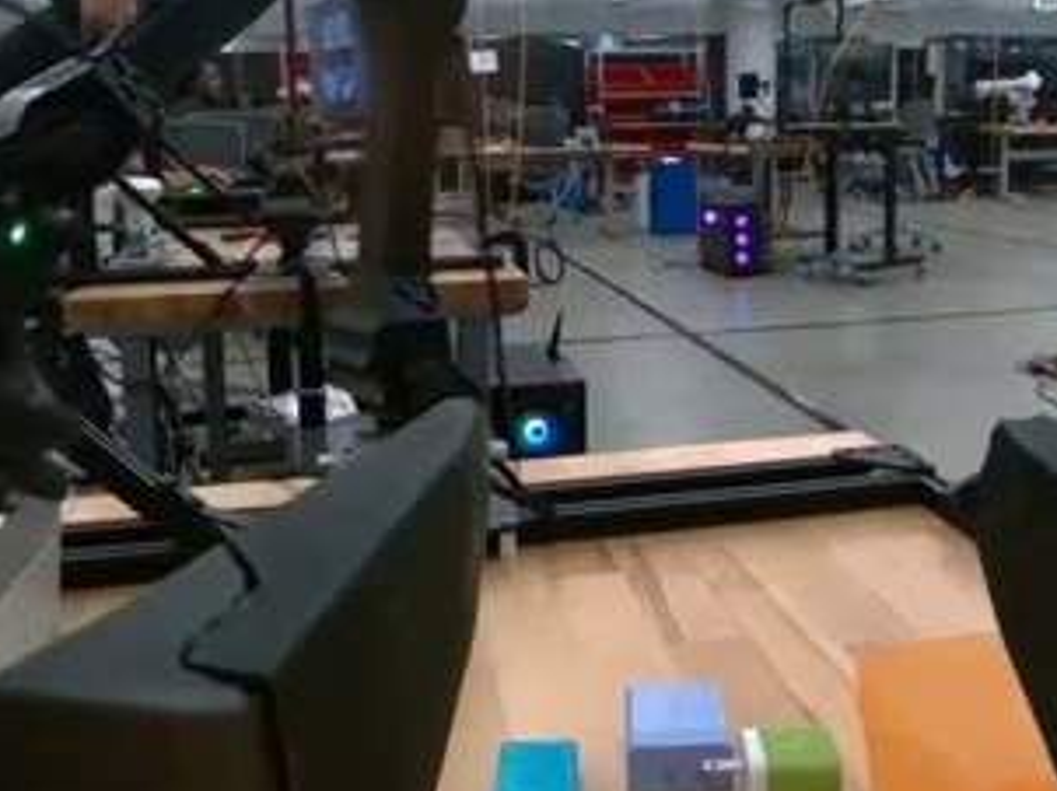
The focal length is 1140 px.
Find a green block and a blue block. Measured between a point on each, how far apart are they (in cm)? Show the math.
Green block: pixel (792, 764), depth ≈ 46.2 cm
Blue block: pixel (537, 785), depth ≈ 47.1 cm
Difference across the image ≈ 10.6 cm
Depth difference = 47.1 − 46.2 = 0.9 cm
Straight-line distance = √(difference across the image² + depth difference²) = √(10.6² + 0.9²) = 10.6 cm
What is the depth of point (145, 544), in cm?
73.3
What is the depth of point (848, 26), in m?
6.061
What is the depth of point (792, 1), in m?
5.945
